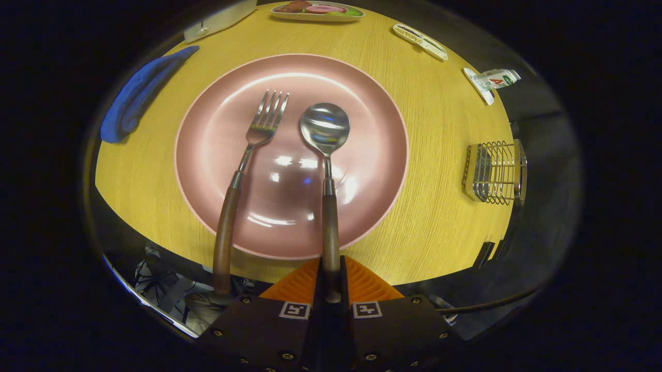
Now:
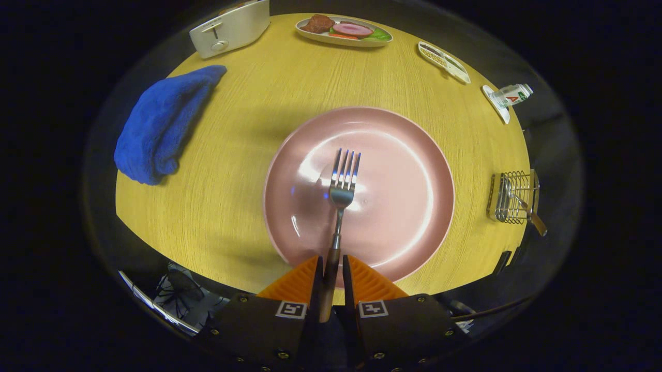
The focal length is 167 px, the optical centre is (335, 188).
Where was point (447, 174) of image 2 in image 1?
[396, 122]
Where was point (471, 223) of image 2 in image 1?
[442, 197]
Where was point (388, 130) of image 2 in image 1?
[324, 79]
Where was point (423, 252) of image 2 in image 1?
[367, 219]
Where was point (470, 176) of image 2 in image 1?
[439, 142]
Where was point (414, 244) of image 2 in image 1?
[354, 207]
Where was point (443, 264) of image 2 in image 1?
[405, 244]
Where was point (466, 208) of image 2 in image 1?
[434, 177]
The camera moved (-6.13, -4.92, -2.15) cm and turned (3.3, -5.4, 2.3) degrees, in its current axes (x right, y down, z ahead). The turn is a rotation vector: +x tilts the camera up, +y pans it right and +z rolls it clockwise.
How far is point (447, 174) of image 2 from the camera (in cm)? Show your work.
Match in image 1: (396, 122)
Lens distortion: too large to triangulate
Depth by eye ≈ 16.4 cm
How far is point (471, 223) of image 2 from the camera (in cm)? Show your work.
Match in image 1: (442, 197)
Lens distortion: too large to triangulate
Depth by eye ≈ 20.7 cm
